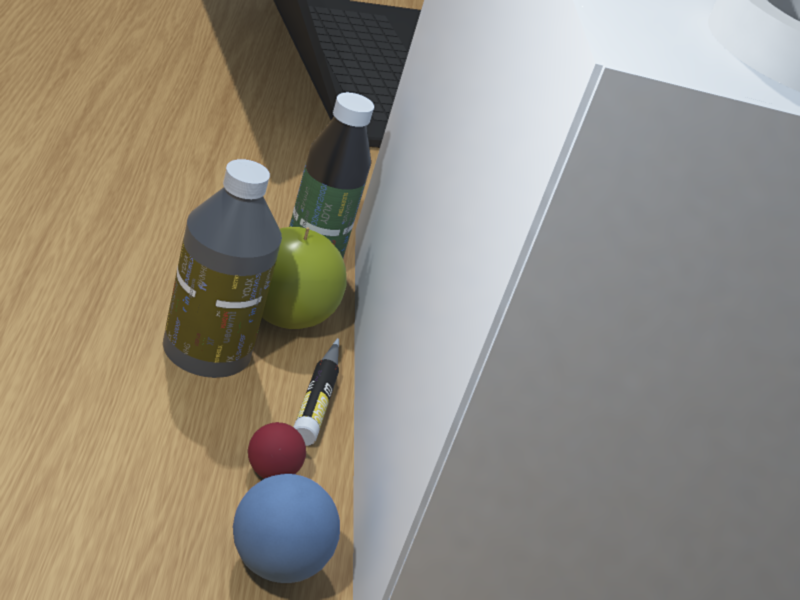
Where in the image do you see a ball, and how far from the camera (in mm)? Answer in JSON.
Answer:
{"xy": [276, 450], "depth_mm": 813}

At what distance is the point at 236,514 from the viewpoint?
2.464 feet

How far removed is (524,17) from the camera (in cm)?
63.6

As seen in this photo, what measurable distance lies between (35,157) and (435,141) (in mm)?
431

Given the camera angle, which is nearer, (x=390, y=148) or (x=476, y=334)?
(x=476, y=334)

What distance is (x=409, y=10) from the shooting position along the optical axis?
1.539 metres

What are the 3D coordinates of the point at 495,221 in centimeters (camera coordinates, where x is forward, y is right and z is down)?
(60.8, 4.8, -3.9)

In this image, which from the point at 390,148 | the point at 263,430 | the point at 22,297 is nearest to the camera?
the point at 263,430

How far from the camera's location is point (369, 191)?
1079mm

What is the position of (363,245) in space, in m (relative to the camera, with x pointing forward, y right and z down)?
(1.048, -0.031, -0.047)

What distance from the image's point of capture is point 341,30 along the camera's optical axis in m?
1.432

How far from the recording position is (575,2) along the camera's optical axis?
0.549 meters

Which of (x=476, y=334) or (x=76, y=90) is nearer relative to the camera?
(x=476, y=334)

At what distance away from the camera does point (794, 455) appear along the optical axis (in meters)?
0.628

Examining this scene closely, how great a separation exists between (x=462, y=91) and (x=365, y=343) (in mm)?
246

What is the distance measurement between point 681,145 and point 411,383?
26.7 centimetres

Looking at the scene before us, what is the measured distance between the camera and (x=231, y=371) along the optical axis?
35.81 inches

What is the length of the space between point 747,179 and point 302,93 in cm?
83.6
